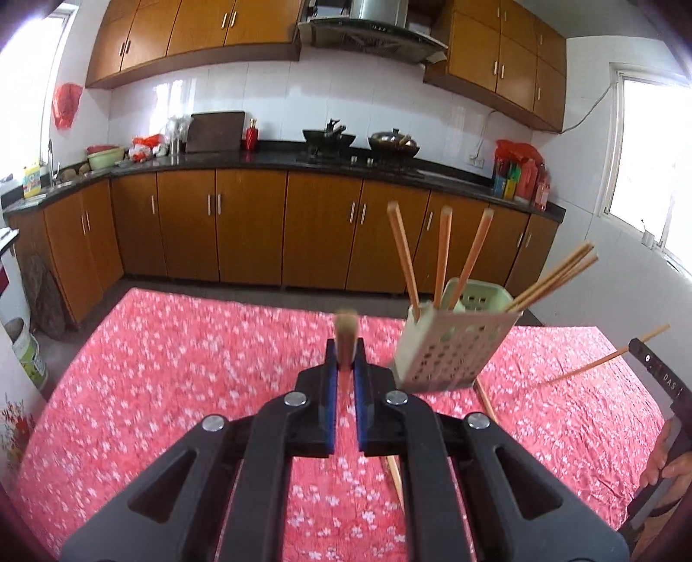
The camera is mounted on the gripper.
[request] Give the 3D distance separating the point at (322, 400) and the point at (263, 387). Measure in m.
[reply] 0.238 m
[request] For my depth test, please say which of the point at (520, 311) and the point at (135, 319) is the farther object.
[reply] the point at (135, 319)
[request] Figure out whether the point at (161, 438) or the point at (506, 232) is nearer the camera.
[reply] the point at (161, 438)
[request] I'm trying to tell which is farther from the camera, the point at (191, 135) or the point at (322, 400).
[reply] the point at (191, 135)
